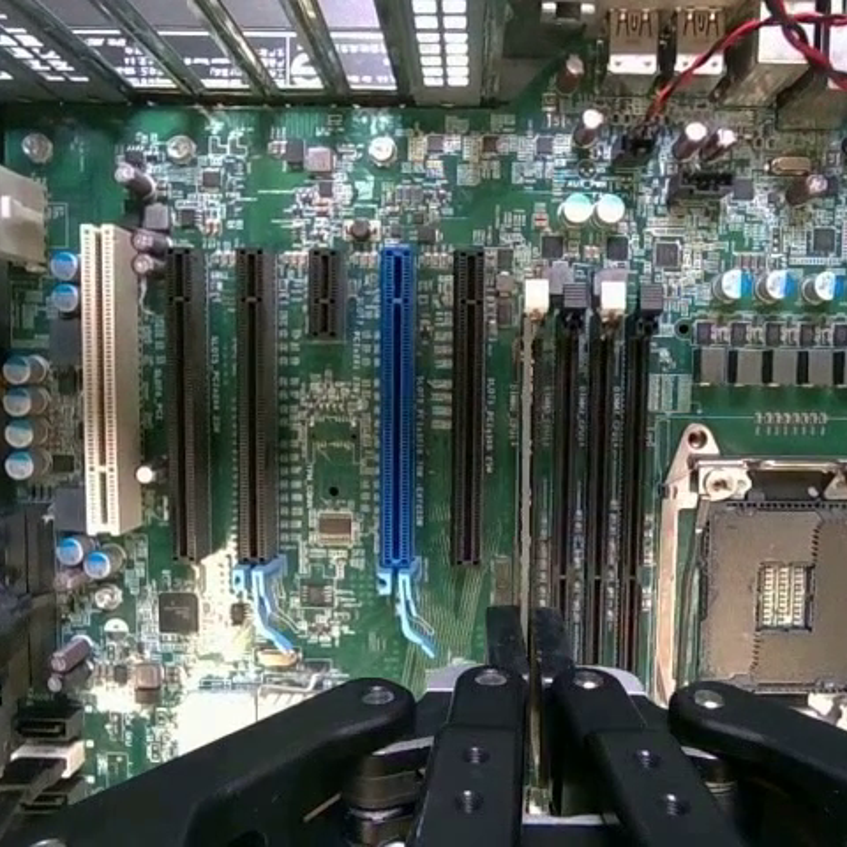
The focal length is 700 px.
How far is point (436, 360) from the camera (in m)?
0.202
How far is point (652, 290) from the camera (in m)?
0.183
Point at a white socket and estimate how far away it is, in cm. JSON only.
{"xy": [110, 378], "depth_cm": 18.7}
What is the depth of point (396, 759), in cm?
9.7
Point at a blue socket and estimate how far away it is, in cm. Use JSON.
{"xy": [396, 415], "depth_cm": 19.7}
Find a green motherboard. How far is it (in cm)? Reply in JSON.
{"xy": [329, 475], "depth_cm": 20.5}
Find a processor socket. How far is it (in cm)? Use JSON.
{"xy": [784, 592], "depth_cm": 20.7}
